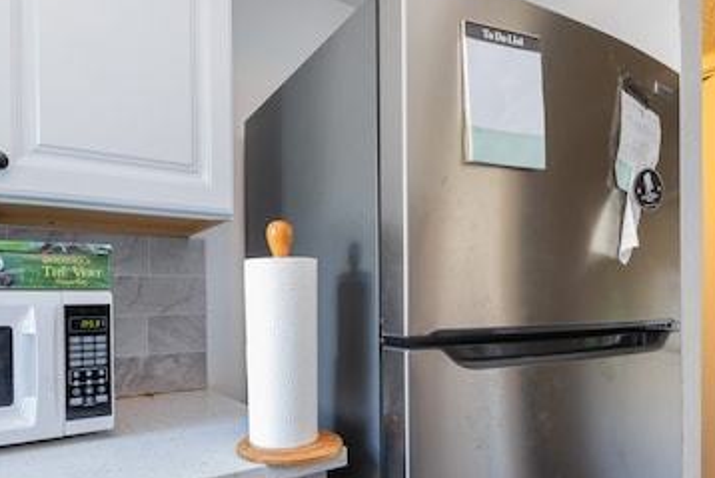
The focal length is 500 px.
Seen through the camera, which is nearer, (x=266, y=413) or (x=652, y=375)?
(x=266, y=413)

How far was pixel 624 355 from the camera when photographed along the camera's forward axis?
98cm

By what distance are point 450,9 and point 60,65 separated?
2.31 ft

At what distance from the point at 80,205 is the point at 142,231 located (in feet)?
1.21

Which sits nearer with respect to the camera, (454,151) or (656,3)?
(454,151)

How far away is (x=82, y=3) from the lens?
3.20 ft

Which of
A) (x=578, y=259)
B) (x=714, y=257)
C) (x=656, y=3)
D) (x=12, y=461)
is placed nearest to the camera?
(x=12, y=461)

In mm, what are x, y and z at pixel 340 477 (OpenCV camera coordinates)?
(-34, 446, 881)

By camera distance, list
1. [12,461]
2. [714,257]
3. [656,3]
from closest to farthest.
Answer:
[12,461], [656,3], [714,257]

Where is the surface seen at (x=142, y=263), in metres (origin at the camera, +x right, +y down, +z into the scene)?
(-0.59, 0.07, 1.33)

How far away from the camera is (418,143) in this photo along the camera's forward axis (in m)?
0.78

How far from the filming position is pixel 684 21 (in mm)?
1285

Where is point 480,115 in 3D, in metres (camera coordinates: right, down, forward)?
(0.19, -0.19, 0.82)

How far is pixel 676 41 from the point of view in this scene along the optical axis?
1.27m

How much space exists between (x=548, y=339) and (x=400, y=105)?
0.49 m

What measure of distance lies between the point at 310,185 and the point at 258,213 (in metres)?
0.35

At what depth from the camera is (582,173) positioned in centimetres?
95

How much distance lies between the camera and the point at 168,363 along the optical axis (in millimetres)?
1326

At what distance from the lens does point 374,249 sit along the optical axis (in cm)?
82

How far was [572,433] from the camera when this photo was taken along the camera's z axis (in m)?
0.88

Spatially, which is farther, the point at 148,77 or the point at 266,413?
the point at 148,77

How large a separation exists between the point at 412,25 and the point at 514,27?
0.63ft

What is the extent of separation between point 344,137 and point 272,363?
0.42m
